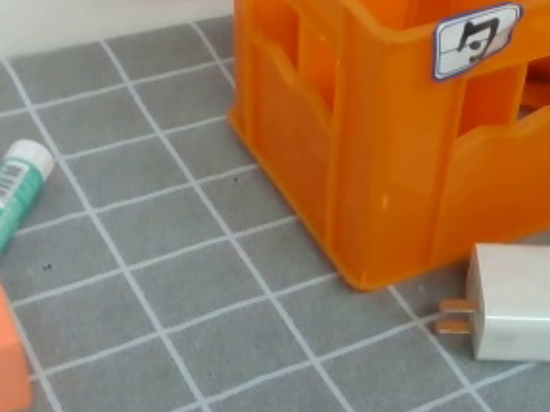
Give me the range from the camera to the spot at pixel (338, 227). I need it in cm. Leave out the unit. 49.4
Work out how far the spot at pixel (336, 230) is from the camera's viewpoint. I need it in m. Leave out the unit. 0.495
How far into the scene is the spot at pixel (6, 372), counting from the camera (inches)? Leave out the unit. 17.0
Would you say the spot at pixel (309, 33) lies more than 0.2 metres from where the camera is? yep
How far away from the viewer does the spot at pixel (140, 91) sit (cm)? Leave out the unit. 59.8
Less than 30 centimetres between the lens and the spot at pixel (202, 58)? nope
